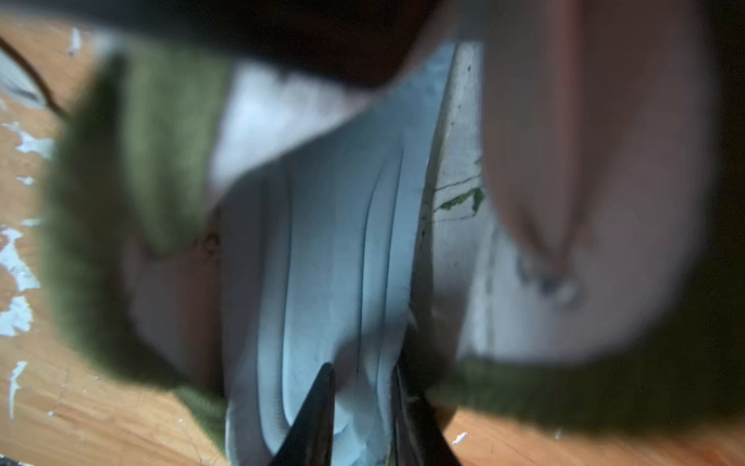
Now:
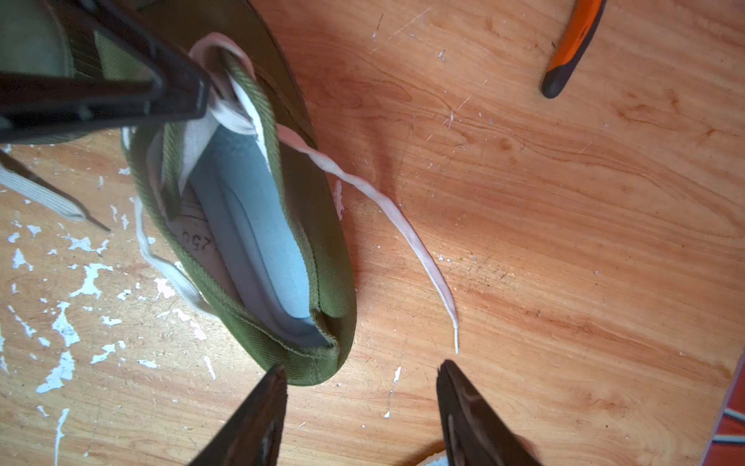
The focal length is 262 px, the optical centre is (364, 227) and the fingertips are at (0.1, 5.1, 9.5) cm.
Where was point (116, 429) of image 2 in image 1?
[91, 399]
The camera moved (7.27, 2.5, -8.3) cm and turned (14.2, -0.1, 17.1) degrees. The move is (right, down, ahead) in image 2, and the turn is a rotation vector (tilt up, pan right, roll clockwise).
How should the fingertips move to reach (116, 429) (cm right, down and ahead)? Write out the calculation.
Same point in image 1: (91, 399)
Lens distortion: small
Corrected for the turn = (91, 399) rotated by (-14.2, 0.1, -17.1) degrees = (105, 617)
Disparity in y = 617 - 429 = 188 px
Pixels from centre = 617 - 227 = 390 px
Depth = (focal length * move down - pixels from centre * move ahead) / disparity = (262 * 2.5 - 390 * (-8.3)) / 188 = (655 - (-3237)) / 188 = 3892 / 188 = 20.7 cm
Right of the camera: about -19.6 cm
Down from the camera: about 15.0 cm
Offset = (right, down, depth) - fingertips = (-19.6, 15.0, 20.7) - (0.1, 5.1, 9.5) = (-19.7, 9.9, 11.2) cm
Between the fingers? no
